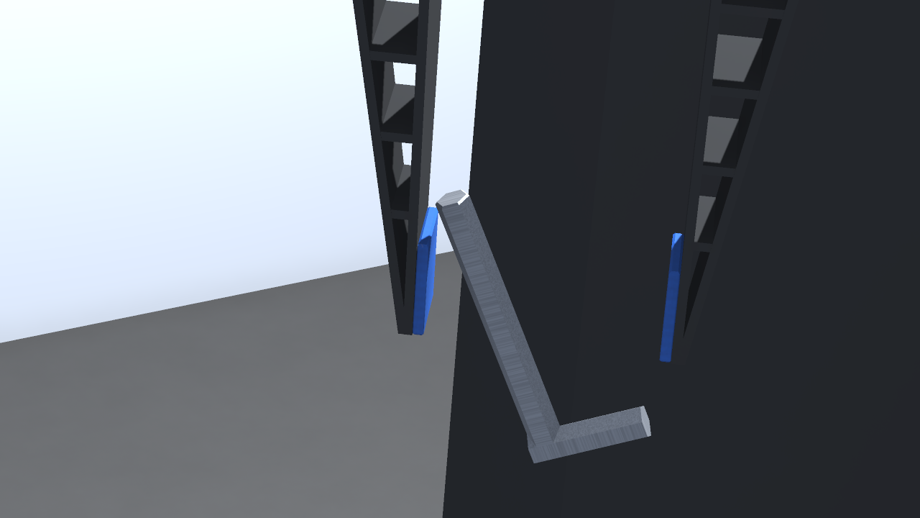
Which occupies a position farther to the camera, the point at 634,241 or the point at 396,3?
the point at 634,241

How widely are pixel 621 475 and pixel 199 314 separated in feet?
6.074

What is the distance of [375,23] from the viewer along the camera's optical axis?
0.568 meters

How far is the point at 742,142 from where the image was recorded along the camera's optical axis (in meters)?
0.565

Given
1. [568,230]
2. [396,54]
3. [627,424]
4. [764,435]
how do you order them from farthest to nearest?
[764,435] → [568,230] → [627,424] → [396,54]

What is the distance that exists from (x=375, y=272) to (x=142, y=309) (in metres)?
0.263

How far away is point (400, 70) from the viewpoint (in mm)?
2930

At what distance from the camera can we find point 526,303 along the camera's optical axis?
1.068m

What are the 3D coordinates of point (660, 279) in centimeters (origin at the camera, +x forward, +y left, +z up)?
(105.5, -7.4, -0.8)

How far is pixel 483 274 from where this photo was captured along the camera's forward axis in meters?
0.593

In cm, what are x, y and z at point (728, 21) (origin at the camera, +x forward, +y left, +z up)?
(101.7, -9.6, 8.5)

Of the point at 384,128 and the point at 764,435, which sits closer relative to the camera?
the point at 384,128

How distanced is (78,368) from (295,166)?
0.310 meters

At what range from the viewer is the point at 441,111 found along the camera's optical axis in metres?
2.980

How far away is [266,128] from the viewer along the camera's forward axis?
2.878 m

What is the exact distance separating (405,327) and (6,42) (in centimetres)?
214.3

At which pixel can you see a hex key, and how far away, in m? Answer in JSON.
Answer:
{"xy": [517, 350], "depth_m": 0.601}

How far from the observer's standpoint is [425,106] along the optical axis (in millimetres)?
568
